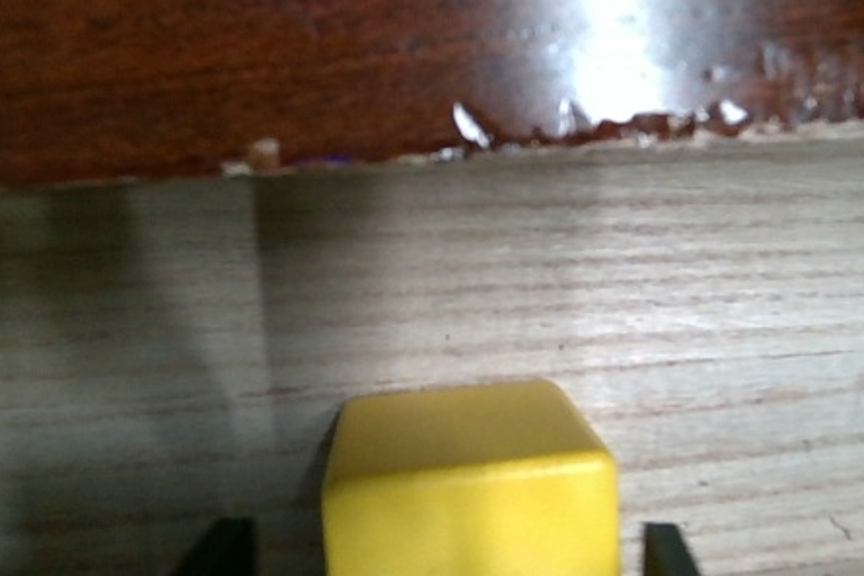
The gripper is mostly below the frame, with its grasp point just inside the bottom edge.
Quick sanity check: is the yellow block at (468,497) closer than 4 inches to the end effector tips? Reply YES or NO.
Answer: YES.
